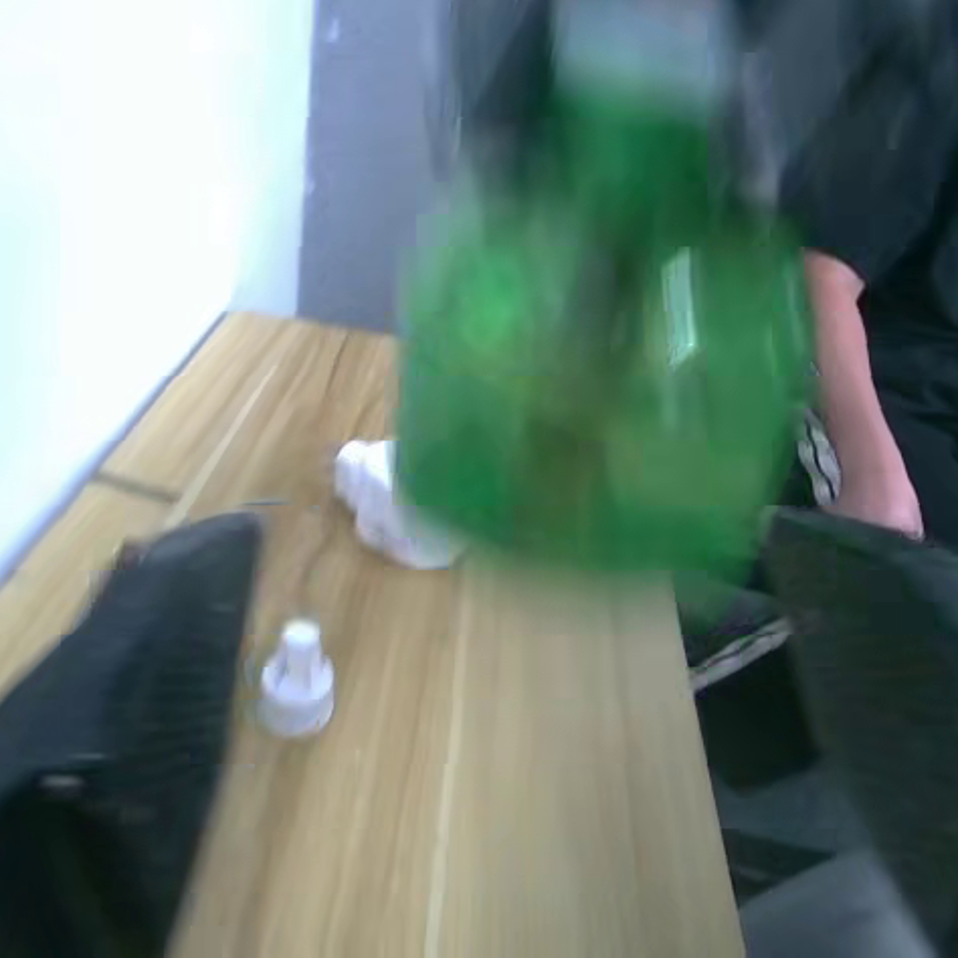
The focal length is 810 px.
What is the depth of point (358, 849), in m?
0.25
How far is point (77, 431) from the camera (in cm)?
37.3
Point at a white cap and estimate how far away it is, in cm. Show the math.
Pixel: (292, 676)
Endpoints: (259, 678), (334, 678)
Apparent span = 334 - 259 = 75 px
Real span: about 2.7 cm
Distance from the camera = focal length * real span / apparent span = 810 * 2.7 / 75 = 29.2 cm
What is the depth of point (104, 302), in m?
0.38
